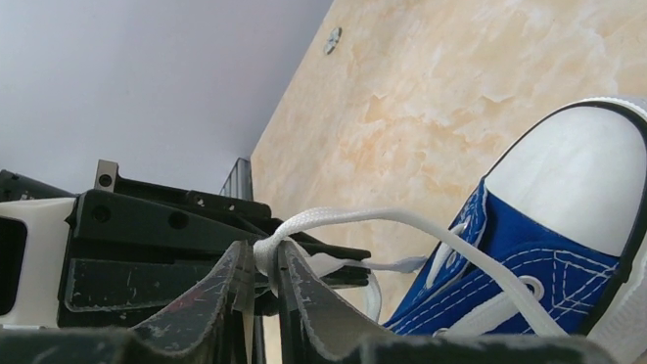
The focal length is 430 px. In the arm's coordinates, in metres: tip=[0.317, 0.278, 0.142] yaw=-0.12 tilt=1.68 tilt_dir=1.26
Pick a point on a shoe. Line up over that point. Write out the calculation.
Shoe: pixel (576, 215)
Spot straight below the gripper: (414, 308)
Offset right in the image ~ 0.064 m
Offset up in the image ~ 0.001 m
Image right, in the arm's axes = (cos(yaw), sin(yaw)) = (cos(-0.12), sin(-0.12)) = (0.993, -0.120)
Image up, in the arm's axes = (-sin(yaw), cos(yaw)) = (0.120, 0.993)
Move = offset right * image right + offset up * image up = 0.064 * (0.993, -0.120) + 0.001 * (0.120, 0.993) = (0.064, -0.007) m
Goal = tip + move = (0.317, 0.278) + (0.064, -0.007) = (0.381, 0.271) m
Distance to move = sqrt(0.064**2 + (-0.007)**2) = 0.064 m
Lined up before moving (within 0.02 m)? 0.064 >= 0.02, so no
